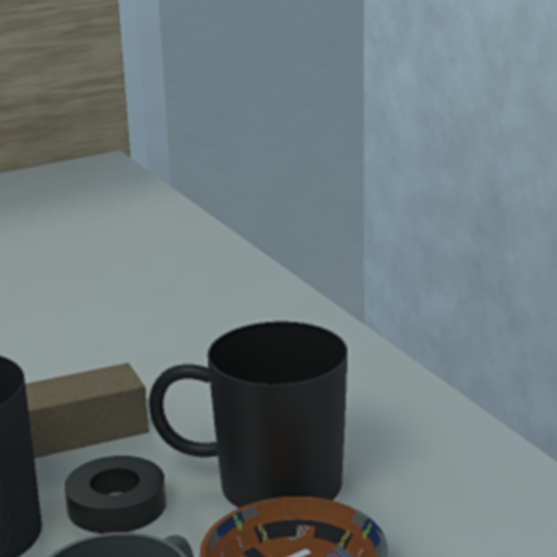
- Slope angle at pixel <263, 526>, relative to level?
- 53 degrees.
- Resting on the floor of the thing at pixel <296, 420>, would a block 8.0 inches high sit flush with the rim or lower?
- No.
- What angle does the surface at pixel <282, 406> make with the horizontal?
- 88 degrees.
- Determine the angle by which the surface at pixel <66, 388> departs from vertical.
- 90 degrees.
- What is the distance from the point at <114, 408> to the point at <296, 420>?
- 6.7 inches.
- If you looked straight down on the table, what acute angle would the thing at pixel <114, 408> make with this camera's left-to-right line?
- 22 degrees.
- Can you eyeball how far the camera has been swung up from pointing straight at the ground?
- 66 degrees.
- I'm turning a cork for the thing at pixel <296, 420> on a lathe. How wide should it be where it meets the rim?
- 3.4 inches.
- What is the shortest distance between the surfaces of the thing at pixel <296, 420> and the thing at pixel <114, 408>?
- 2.2 inches.
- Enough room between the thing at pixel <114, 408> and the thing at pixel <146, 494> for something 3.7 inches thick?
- No.
